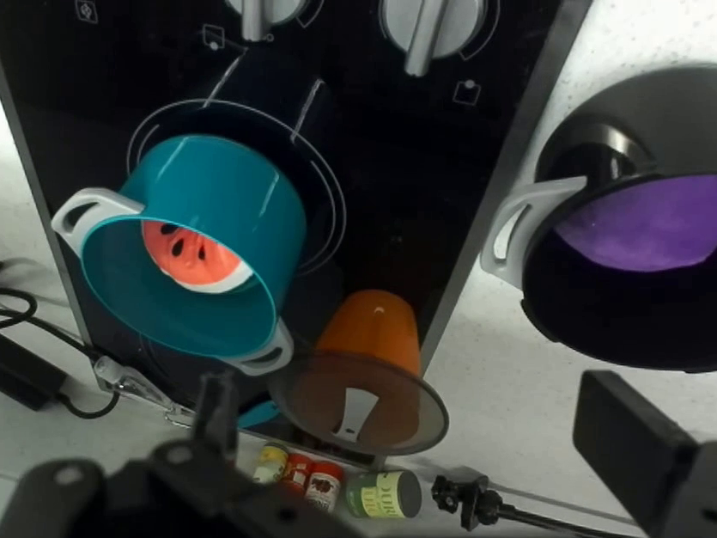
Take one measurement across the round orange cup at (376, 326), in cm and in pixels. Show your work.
Physical size ≈ 5.7 cm
Edge pixels: (333, 315), (418, 338)
Size in the image = √((418 - 333)² + (338 - 315)²) = 88 px
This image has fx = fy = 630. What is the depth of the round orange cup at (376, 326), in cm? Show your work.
Distance from the camera = focal length × physical size / size in the image = 630 × 5.7 / 88 = 40.8 cm
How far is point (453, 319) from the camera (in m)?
0.429
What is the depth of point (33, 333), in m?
0.624
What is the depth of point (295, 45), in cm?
30.5
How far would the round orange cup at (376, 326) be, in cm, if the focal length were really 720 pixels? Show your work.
Distance from the camera = focal length × physical size / size in the image = 720 × 5.7 / 88 = 46.6 cm
